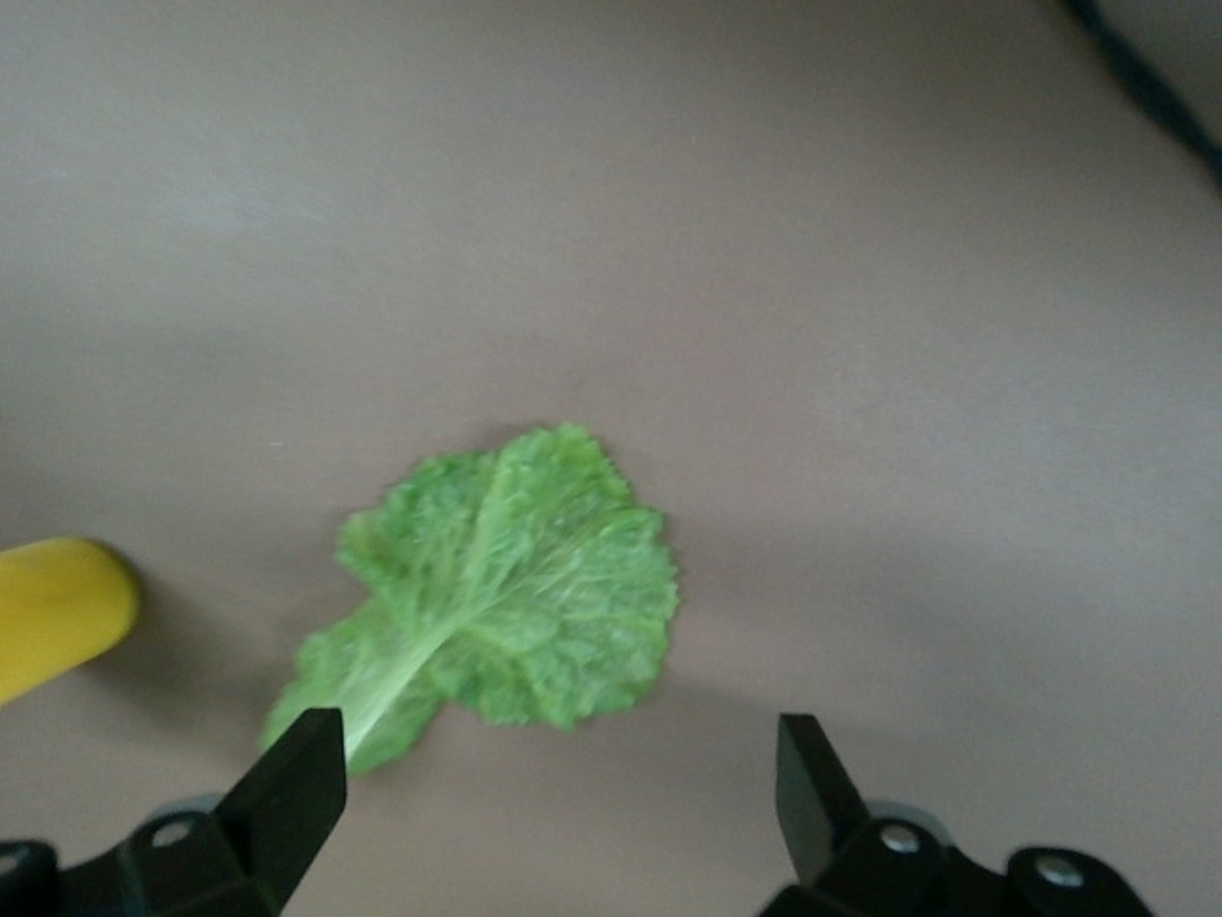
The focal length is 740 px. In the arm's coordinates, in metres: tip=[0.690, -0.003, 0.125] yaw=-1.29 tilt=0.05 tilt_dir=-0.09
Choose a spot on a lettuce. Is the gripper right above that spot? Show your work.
Lettuce: at (516, 568)
Where the gripper would land: (578, 601)
Offset right in the picture ≈ -0.023 m
Offset up in the picture ≈ 0.014 m
Picture right, in the arm's axes = (cos(yaw), sin(yaw)) = (cos(-1.29), sin(-1.29)) = (0.277, -0.961)
Picture up, in the arm's axes = (-sin(yaw), cos(yaw)) = (0.961, 0.277)
Move = offset right · picture right + offset up · picture up = -0.023 · (0.277, -0.961) + 0.014 · (0.961, 0.277) = (0.007, 0.026) m
Target = tip + move = (0.690, -0.003) + (0.007, 0.026) = (0.697, 0.023) m
Length of the move = √(0.007² + 0.026²) = 0.027 m
Lined up (within 0.02 m)? 0.027 ≥ 0.02, so no
